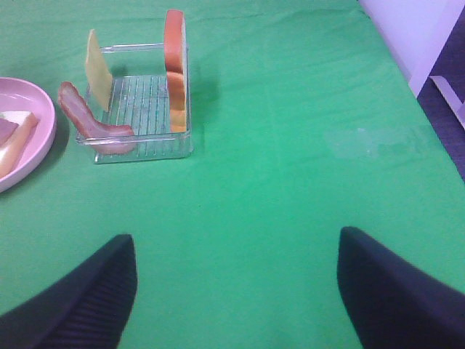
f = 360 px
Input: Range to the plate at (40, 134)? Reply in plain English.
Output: I'd estimate 478 millimeters.
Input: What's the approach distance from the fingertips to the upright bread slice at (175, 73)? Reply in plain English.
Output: 324 millimeters more.
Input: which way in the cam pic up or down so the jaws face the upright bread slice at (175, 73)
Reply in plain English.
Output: Move the hand up.
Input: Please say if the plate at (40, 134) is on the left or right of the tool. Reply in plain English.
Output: Left for the plate at (40, 134).
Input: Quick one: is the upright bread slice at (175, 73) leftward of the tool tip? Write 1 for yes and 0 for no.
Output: 1
